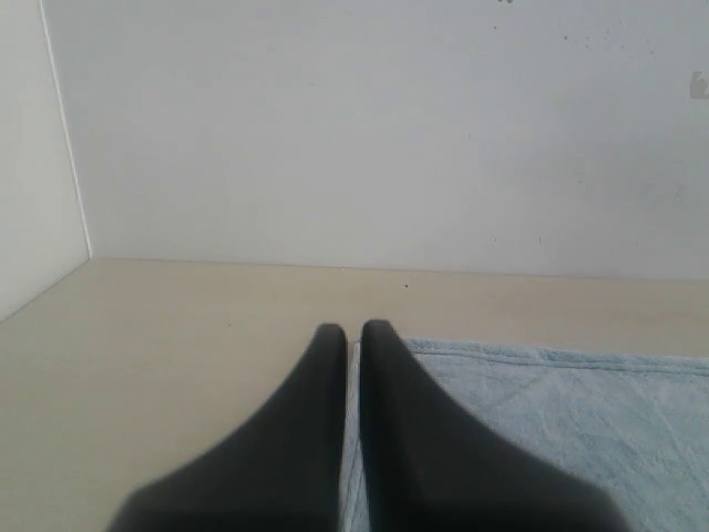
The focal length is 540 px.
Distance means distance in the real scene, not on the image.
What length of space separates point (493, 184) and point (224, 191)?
0.337 metres

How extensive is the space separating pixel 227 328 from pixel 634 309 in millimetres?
438

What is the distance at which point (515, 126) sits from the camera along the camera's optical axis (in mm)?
617

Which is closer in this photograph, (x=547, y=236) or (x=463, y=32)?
(x=463, y=32)

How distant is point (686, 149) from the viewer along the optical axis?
596 millimetres

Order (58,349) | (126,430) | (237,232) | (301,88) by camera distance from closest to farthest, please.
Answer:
(126,430) → (58,349) → (301,88) → (237,232)

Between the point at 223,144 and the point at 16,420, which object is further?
the point at 223,144

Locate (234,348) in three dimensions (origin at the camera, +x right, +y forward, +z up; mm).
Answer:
(-117, 542, -106)

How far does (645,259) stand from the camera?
0.653 metres

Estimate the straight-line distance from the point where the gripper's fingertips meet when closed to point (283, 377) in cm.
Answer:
39.2

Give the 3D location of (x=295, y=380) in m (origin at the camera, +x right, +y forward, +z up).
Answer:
(-0.009, 0.089, -0.023)

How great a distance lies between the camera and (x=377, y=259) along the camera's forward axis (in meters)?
0.709

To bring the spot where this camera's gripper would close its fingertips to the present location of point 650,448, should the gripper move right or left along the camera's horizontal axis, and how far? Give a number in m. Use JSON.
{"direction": "right", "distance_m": 0.217}

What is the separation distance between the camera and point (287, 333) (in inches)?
22.28

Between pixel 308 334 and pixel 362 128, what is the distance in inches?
9.82

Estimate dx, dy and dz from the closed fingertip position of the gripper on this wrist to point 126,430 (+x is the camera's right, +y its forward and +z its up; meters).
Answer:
(-0.180, 0.317, -0.118)

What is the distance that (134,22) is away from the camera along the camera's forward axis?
63.4cm

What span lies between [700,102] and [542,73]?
0.164 m

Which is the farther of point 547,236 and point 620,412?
point 547,236

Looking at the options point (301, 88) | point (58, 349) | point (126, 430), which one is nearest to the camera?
point (126, 430)

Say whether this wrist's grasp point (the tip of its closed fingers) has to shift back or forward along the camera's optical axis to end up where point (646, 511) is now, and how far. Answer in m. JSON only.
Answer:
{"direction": "forward", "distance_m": 0.232}

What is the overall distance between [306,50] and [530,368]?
0.411 metres

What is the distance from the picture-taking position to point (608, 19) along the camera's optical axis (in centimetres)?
55.9

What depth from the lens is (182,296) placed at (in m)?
0.654

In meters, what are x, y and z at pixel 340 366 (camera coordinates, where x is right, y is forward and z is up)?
(-0.002, 0.096, -0.022)

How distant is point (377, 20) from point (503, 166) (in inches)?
8.57

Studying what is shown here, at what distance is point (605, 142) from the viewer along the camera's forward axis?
23.94 inches
